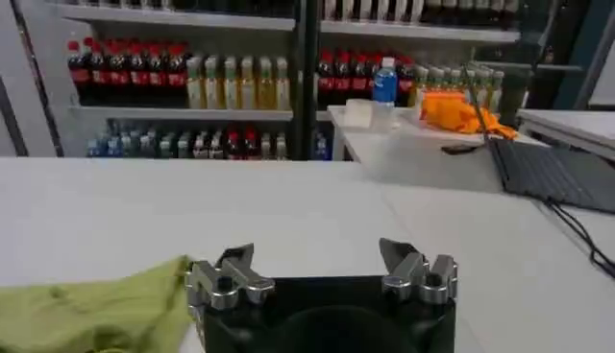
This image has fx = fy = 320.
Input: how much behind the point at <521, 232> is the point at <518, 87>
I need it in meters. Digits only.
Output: 0.91
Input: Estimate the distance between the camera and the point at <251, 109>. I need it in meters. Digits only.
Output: 1.35
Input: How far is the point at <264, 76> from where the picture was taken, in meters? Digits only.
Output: 1.32
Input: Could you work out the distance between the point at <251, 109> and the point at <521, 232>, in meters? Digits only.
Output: 1.11
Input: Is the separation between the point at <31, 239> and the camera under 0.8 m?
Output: Yes
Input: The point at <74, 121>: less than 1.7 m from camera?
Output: Yes
